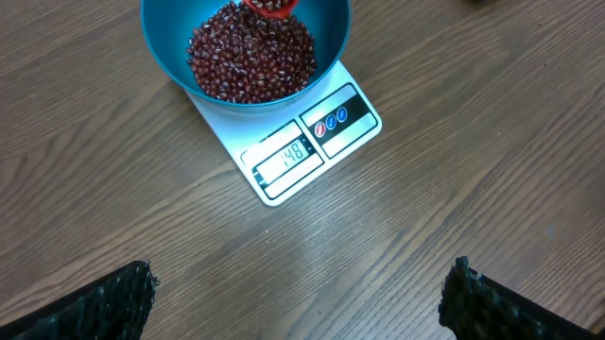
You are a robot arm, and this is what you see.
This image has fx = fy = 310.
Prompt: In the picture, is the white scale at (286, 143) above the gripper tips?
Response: Yes.

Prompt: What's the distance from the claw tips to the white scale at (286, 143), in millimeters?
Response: Approx. 227 millimeters.

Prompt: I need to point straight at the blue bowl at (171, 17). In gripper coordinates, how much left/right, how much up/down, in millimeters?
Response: 117 millimeters left and 76 millimeters up.

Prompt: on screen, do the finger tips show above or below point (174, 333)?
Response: Above.

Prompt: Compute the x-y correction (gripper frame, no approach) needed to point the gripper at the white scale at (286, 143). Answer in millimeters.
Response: 17 millimeters left and 40 millimeters down.

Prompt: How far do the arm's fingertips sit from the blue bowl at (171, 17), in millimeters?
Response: Approx. 270 millimeters.

